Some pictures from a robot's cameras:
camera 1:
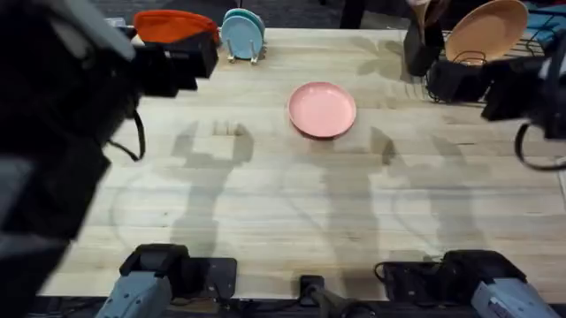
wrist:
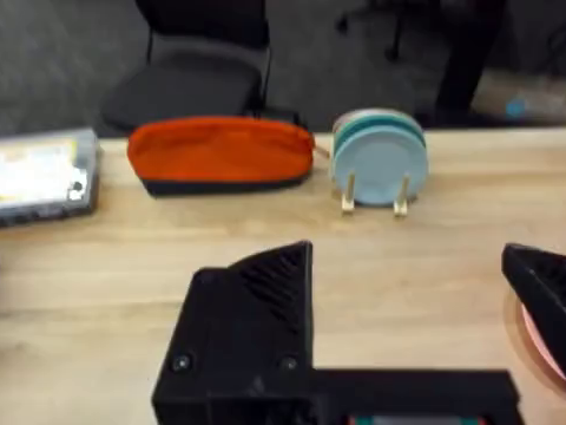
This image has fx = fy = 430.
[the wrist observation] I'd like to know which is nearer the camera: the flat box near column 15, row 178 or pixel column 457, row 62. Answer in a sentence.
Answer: When the flat box near column 15, row 178 and pixel column 457, row 62 are compared by distance to the camera, the closer is the flat box near column 15, row 178.
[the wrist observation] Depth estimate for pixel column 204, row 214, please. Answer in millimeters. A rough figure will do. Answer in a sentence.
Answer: Measured from the camera, pixel column 204, row 214 is 572 millimeters away.
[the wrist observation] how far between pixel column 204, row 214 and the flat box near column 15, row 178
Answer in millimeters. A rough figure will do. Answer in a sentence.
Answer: The flat box near column 15, row 178 lies at a distance from pixel column 204, row 214 of about 244 millimeters.
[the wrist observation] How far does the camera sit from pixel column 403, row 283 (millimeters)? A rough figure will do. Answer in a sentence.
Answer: In camera coordinates, pixel column 403, row 283 has a depth of 495 millimeters.
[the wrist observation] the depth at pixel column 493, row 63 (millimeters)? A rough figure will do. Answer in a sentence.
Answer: The z-distance from the camera to pixel column 493, row 63 is 2359 millimeters.
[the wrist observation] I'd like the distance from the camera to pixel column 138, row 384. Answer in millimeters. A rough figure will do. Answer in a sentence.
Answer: In camera coordinates, pixel column 138, row 384 has a depth of 443 millimeters.
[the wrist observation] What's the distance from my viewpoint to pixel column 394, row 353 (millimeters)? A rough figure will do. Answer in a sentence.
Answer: The z-distance from the camera to pixel column 394, row 353 is 447 millimeters.
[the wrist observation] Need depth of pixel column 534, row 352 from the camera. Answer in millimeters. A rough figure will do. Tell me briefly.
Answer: Pixel column 534, row 352 is at a depth of 439 millimeters.
